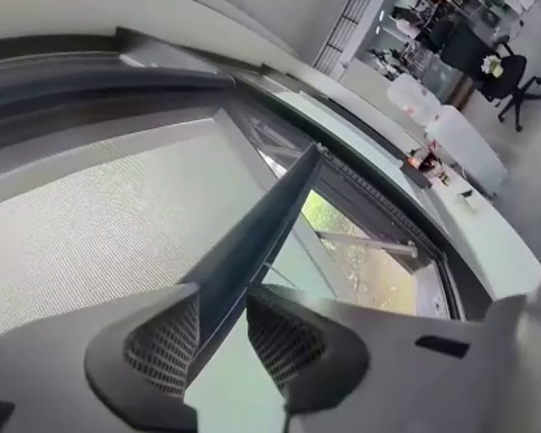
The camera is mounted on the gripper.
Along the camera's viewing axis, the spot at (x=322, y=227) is 0.617 meters out.
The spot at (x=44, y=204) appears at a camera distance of 0.163 meters.
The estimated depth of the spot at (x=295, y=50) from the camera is 2.754 meters.
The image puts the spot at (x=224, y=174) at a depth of 0.483 meters.
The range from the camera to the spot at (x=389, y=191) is 0.502 meters.
